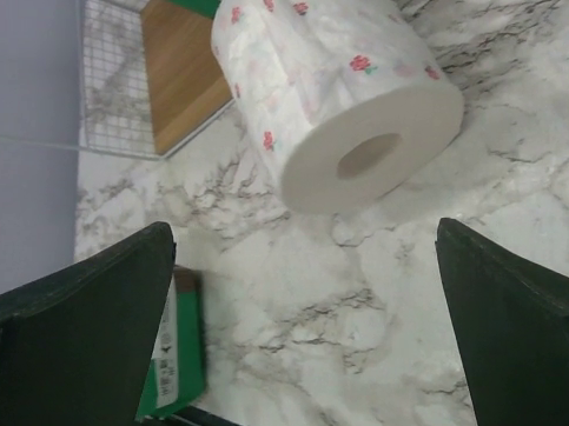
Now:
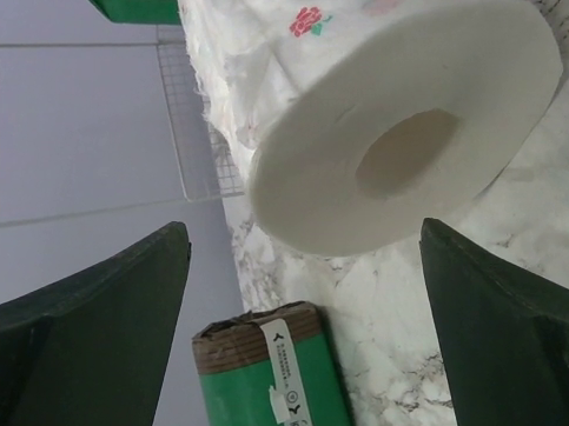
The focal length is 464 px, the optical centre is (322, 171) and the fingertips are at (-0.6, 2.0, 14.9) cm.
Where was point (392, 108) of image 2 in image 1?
[383, 126]
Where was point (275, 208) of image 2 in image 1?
[297, 168]
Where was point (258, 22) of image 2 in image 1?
[326, 52]
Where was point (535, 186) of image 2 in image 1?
[421, 195]
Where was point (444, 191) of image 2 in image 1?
[369, 186]
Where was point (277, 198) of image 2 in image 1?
[303, 161]
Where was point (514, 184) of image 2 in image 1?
[408, 192]
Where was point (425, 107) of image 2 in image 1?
[395, 131]
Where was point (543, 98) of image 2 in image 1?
[442, 145]
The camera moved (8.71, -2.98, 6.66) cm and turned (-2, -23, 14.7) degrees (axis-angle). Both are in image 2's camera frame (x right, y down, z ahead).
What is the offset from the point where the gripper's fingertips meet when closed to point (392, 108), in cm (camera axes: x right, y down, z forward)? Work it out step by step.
Match in image 1: (383, 126)
Lens distortion: small
With the camera's turn undone = (383, 126) rotated by (2, 23, -14.7) degrees = (575, 59)
Disparity in x = 575 - 392 = 183 px
Pixels from centre = 575 - 322 = 253 px
Depth = (focal length * move right - pixels from centre * move ahead) / disparity = (464 * 8.71 - 253 * 6.66) / 183 = (4041.44 - 1684.98) / 183 = 2356.46 / 183 = 12.9 cm
Right of the camera = (x - centre x) * depth / focal length = (392 - 322) * 12.9 / 464 = 1.9 cm
Down from the camera = (y - centre y) * depth / focal length = (108 - 171) * 12.9 / 464 = -1.8 cm
Offset = (right, down, depth) - fingertips = (1.9, -1.8, 12.9) - (-0.6, 2.0, 14.9) = (2.5, -3.8, -2.0) cm
Between the fingers? no
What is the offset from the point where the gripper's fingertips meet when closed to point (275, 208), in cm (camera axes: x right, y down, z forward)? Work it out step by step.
Match in image 1: (297, 168)
Lens distortion: small
With the camera's turn undone = (297, 168) rotated by (2, 23, -14.7) degrees = (486, 133)
Disparity in x = 486 - 275 = 211 px
Pixels from centre = 486 - 322 = 164 px
Depth = (focal length * move right - pixels from centre * move ahead) / disparity = (464 * 8.71 - 164 * 6.66) / 211 = (4041.44 - 1092.24) / 211 = 2949.2 / 211 = 14.0 cm
Right of the camera = (x - centre x) * depth / focal length = (275 - 322) * 14.0 / 464 = -1.4 cm
Down from the camera = (y - centre y) * depth / focal length = (208 - 171) * 14.0 / 464 = 1.1 cm
Offset = (right, down, depth) - fingertips = (-1.4, 1.1, 14.0) - (-0.6, 2.0, 14.9) = (-0.8, -0.9, -0.9) cm
Between the fingers? maybe
